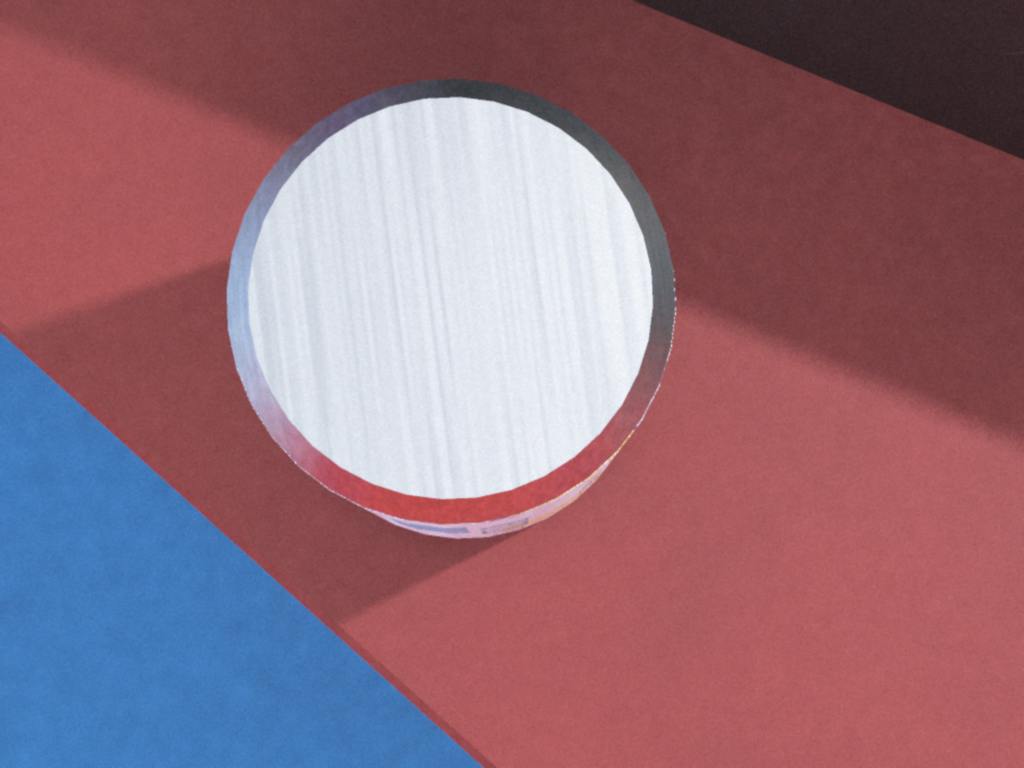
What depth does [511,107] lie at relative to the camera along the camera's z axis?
377 millimetres

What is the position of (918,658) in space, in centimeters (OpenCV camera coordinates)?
(8.5, 5.7, 47.8)

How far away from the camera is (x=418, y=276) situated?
374 mm

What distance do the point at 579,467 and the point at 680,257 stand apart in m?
0.122

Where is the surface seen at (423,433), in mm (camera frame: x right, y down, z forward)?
(-14, 8, 372)

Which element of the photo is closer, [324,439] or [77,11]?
[324,439]

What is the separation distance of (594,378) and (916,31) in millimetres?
108

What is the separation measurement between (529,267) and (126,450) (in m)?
0.934

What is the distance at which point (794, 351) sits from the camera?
484 mm

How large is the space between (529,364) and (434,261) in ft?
0.075

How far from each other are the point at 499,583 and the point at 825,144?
11.6 centimetres

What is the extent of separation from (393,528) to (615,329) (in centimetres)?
12.1

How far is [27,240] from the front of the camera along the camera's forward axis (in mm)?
486

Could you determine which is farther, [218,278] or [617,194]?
[218,278]

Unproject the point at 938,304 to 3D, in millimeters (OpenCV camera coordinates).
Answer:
(90, -17, 485)

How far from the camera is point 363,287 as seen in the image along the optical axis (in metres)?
0.374

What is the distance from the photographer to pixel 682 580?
48.0 cm

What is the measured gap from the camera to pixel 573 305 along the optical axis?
37.4 cm

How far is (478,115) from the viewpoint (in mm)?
377

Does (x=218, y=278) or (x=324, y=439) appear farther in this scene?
(x=218, y=278)

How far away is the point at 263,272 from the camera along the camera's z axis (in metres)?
0.375
